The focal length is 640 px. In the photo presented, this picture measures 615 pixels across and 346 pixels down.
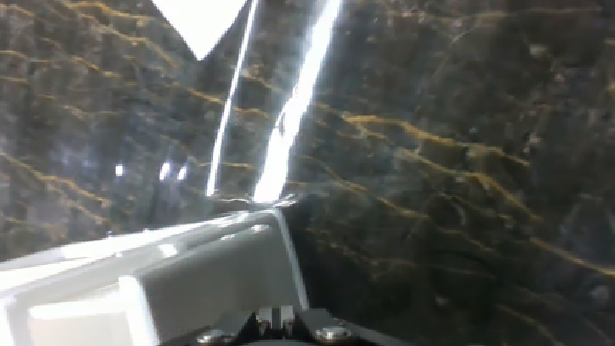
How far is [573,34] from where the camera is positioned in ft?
1.01

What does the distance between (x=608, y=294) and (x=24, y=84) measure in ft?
1.55

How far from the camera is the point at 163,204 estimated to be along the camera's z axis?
1.553 feet

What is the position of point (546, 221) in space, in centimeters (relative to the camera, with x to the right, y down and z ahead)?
(11.9, 2.4, 32.8)

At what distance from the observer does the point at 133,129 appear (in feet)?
1.57

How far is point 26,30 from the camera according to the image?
537 millimetres

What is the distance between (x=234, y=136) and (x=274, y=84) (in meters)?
0.05

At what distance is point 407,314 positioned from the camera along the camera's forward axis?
1.237ft

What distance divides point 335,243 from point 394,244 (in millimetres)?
40

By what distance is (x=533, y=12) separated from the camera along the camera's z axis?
316mm

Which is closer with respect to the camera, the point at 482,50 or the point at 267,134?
the point at 482,50

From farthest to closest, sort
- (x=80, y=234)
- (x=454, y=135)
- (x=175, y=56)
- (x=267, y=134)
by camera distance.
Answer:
1. (x=80, y=234)
2. (x=175, y=56)
3. (x=267, y=134)
4. (x=454, y=135)

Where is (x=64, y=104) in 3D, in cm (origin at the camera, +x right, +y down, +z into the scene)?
(-20.1, -5.7, 52.2)

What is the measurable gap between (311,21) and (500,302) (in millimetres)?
192

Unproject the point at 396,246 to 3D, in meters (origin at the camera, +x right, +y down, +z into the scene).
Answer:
(0.051, 0.042, 0.374)

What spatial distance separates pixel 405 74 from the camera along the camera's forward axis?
1.168 feet

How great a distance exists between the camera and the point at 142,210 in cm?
48.7

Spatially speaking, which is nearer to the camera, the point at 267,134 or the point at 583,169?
the point at 583,169

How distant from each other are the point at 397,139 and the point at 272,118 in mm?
87

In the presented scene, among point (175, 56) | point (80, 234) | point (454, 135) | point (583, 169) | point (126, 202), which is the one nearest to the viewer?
point (583, 169)

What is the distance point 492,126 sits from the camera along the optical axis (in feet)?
1.10

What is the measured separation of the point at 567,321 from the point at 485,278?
0.143 feet

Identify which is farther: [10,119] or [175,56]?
[10,119]
